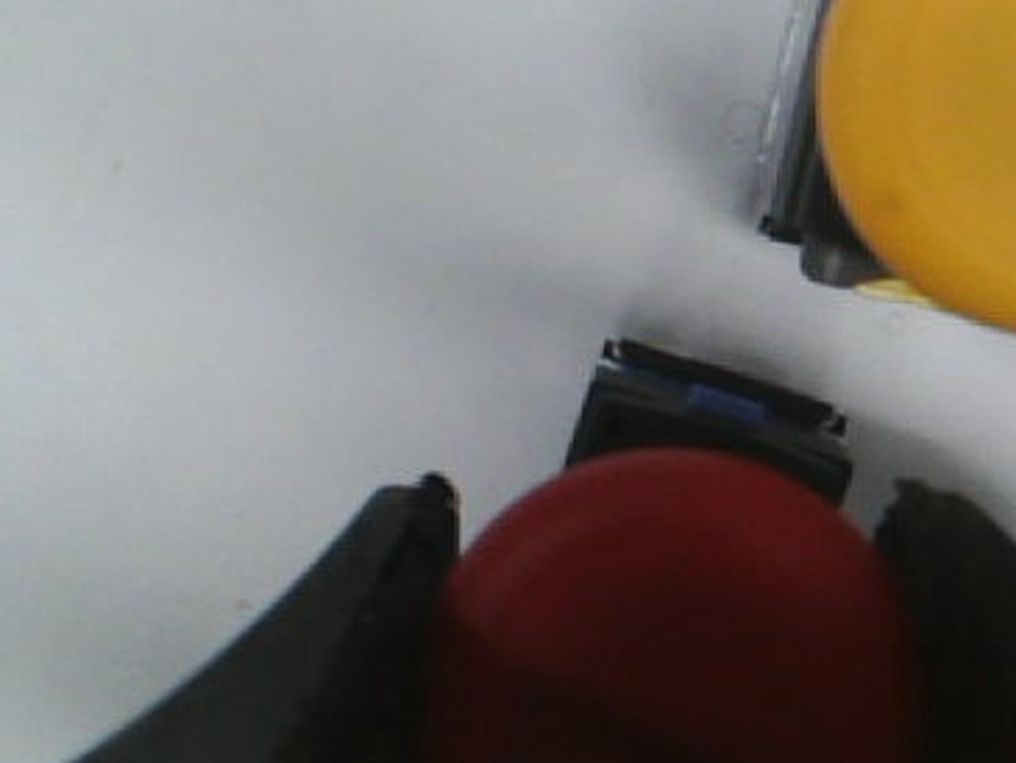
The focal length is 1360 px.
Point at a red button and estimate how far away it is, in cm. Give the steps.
Location: (672, 711)
Endpoints: (431, 691), (914, 730)
Size in pixels = √((914 − 431)² + (730 − 691)²) = 485 px
True size ≈ 3.7 cm
Depth = focal length × true size / size in pixels = 1360 × 3.7 / 485 = 10.4 cm
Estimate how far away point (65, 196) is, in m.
0.173
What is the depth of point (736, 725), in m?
0.103
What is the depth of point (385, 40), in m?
0.173
